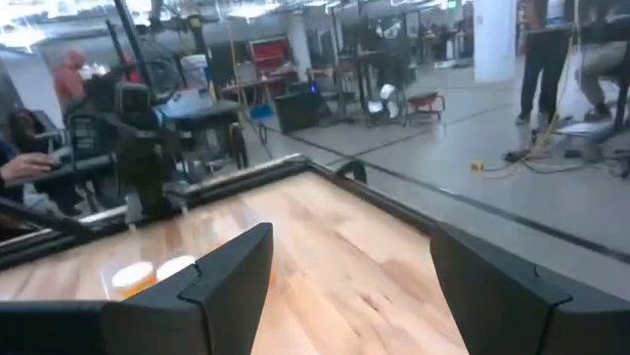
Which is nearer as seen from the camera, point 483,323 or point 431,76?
point 483,323

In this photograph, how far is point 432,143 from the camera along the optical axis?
11.255 ft

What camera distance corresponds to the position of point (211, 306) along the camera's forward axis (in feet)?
0.203

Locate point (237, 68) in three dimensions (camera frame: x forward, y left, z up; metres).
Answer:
(3.881, 0.900, 1.279)

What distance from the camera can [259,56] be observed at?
152.18 inches

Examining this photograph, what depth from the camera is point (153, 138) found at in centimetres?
55.0

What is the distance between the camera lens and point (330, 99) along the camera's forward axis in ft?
13.716

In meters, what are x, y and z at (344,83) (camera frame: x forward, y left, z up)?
(4.133, -0.366, 1.175)

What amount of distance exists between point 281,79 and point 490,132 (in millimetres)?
2405

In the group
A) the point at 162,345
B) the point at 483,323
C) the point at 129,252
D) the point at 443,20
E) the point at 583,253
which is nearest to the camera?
the point at 162,345

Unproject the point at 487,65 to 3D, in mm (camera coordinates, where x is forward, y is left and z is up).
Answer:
(3855, -2037, 1318)

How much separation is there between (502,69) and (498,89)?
379mm

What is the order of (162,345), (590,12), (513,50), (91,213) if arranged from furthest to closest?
(513,50) > (590,12) > (91,213) > (162,345)

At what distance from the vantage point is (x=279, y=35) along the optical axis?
3886 mm

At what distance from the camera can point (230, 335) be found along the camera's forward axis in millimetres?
72

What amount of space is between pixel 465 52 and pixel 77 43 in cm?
425.2

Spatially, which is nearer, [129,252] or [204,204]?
[129,252]

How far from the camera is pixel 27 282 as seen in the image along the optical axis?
0.540 m

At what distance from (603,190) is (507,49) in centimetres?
227.4

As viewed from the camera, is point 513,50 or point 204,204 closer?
point 204,204

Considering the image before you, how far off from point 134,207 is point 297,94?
3511 millimetres

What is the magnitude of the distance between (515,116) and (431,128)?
0.890 metres

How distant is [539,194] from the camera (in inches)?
87.27
